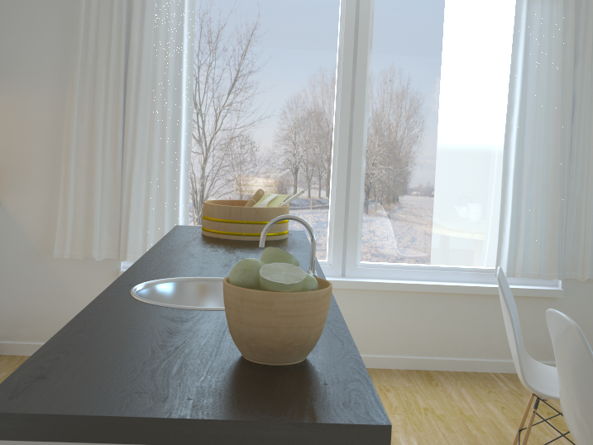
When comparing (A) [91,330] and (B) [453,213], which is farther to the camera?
(B) [453,213]

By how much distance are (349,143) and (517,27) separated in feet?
4.09

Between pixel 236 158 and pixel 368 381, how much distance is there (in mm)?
3357

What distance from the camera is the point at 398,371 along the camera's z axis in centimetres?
456

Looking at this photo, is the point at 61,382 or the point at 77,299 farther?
the point at 77,299

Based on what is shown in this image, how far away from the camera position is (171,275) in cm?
217

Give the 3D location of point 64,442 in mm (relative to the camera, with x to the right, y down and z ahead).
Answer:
(-329, 311, 1066)

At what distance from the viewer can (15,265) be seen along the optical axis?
14.6 feet

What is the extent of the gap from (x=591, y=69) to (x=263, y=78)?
6.60 ft

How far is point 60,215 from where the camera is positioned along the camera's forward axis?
4.36 meters

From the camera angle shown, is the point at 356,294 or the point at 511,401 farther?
the point at 356,294

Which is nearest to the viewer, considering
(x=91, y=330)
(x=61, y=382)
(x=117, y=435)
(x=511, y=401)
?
(x=117, y=435)

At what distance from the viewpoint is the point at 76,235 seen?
172 inches

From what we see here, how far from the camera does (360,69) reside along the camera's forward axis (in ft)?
14.7

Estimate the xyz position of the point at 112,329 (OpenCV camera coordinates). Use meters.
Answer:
(-0.38, 0.22, 1.53)

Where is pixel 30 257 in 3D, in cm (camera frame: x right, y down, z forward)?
(-160, 21, 445)

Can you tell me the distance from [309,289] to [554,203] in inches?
135

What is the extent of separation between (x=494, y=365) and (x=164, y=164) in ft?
7.82

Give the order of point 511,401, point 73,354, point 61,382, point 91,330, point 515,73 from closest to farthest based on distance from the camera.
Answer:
point 61,382 < point 73,354 < point 91,330 < point 511,401 < point 515,73

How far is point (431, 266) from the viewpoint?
464 cm

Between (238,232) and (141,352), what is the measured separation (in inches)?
65.2

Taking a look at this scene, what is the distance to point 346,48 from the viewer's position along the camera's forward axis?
4456 mm

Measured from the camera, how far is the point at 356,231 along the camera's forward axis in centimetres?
458
